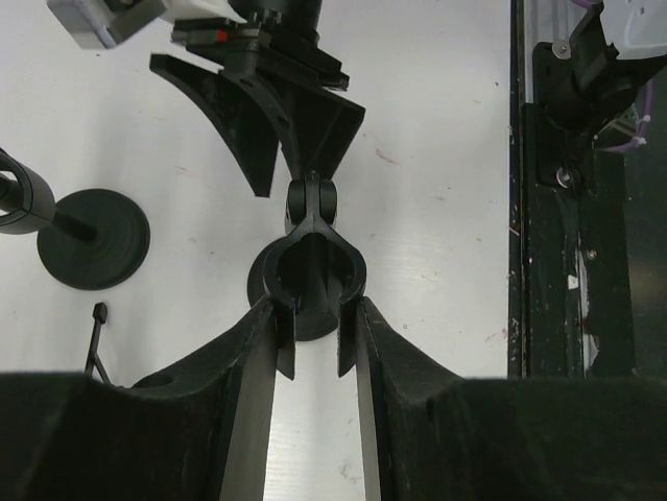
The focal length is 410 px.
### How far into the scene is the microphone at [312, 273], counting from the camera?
Approx. 0.154 meters

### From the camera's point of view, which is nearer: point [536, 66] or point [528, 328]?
Point [528, 328]

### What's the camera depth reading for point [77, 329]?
Approx. 0.415 meters

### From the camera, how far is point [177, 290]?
Approx. 0.433 meters

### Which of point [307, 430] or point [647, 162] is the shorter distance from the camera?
Point [307, 430]

